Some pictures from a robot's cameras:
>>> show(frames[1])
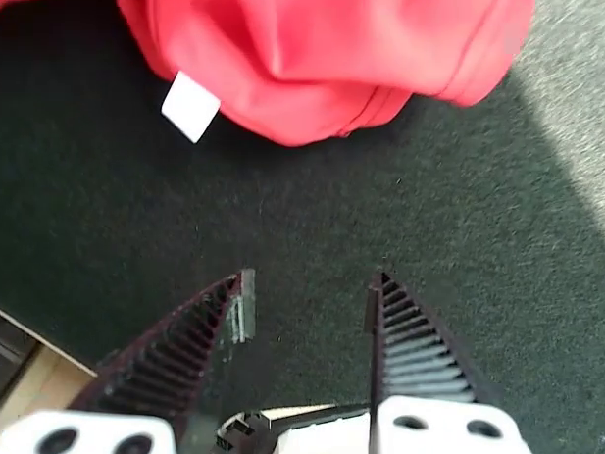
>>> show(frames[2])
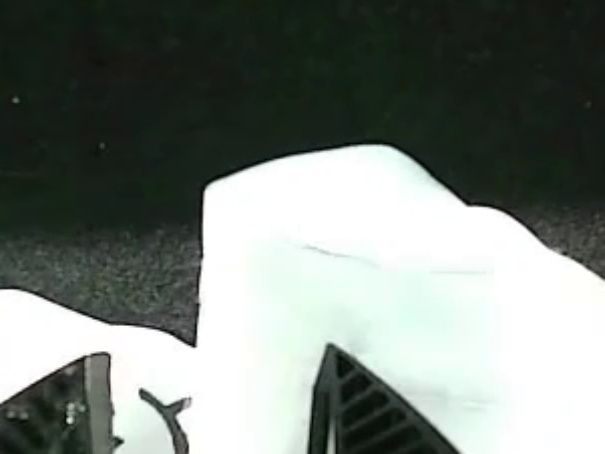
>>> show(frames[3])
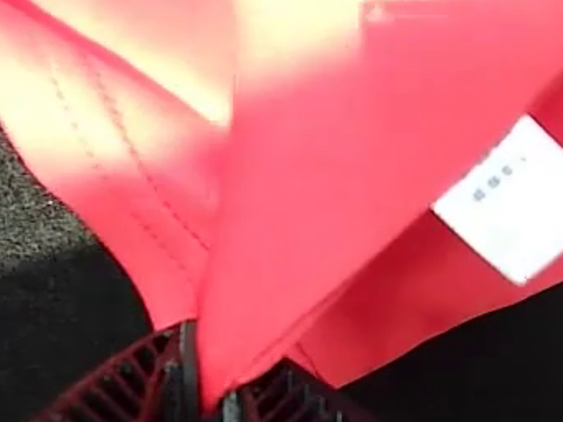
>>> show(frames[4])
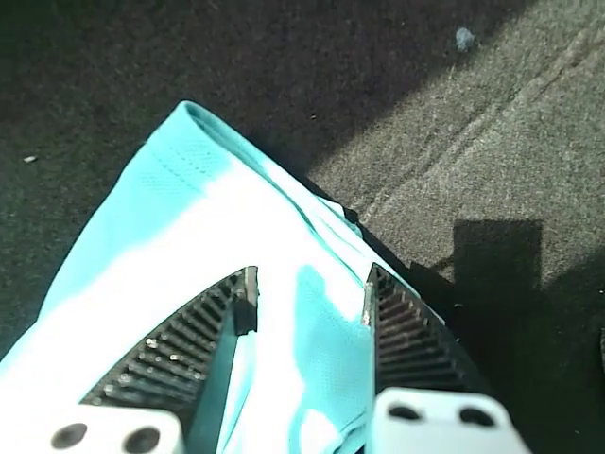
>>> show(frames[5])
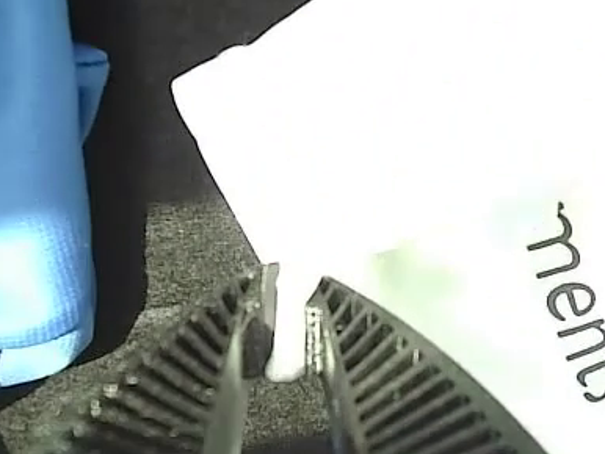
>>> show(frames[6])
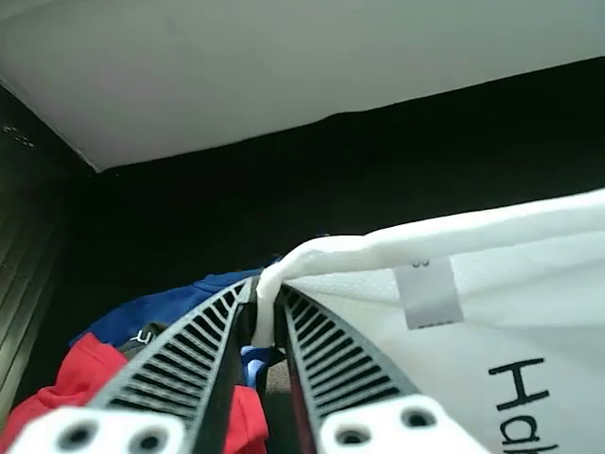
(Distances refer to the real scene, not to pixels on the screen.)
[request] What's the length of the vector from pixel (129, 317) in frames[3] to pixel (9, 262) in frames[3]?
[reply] approximately 0.037 m
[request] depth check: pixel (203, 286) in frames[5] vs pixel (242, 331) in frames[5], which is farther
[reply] pixel (203, 286) in frames[5]
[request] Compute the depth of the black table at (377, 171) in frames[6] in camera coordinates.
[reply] approximately 0.496 m
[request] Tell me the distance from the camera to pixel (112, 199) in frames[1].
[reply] approximately 0.197 m
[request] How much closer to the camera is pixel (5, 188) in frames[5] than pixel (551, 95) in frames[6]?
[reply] 0.306 m
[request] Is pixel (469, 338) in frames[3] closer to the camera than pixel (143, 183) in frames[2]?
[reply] no
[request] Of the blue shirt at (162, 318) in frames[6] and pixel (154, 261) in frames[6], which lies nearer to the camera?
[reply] the blue shirt at (162, 318) in frames[6]
